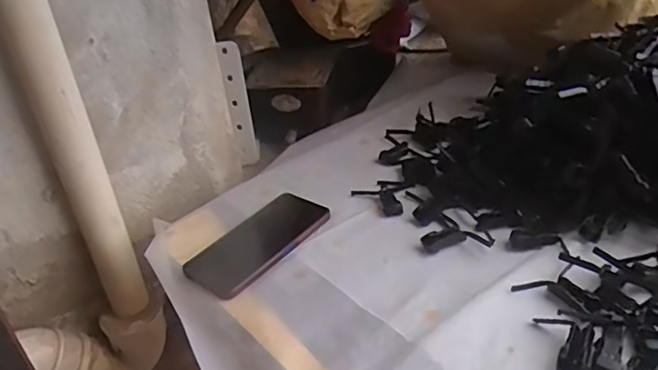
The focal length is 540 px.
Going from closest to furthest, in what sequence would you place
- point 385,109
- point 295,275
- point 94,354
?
point 295,275
point 94,354
point 385,109

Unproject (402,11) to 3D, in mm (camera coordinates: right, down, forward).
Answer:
(125, -296, 919)

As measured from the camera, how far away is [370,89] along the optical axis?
0.955 metres

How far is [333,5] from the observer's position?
77.1 centimetres

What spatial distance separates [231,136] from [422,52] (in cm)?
55.2

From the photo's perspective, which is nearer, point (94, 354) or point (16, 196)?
point (16, 196)

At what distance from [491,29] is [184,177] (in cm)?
49.5

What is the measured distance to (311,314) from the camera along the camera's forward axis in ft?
1.661

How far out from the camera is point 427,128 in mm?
754

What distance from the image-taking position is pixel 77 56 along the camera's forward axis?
0.575 m

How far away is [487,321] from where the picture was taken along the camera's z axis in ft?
1.528

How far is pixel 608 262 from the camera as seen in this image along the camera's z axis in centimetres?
49.2

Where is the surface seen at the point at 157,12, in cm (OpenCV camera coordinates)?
(-19.9, -19.9, 62.5)

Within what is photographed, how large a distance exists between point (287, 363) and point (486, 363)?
164mm

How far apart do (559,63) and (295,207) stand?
1.168 ft

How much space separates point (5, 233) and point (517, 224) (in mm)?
582

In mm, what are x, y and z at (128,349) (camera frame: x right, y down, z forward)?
(-264, 217, 711)

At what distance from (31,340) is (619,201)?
2.235 ft

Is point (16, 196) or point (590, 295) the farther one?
point (16, 196)

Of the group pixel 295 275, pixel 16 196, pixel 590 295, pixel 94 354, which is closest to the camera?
pixel 590 295

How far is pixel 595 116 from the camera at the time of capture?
56.6 cm

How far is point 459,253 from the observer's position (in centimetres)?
55.1
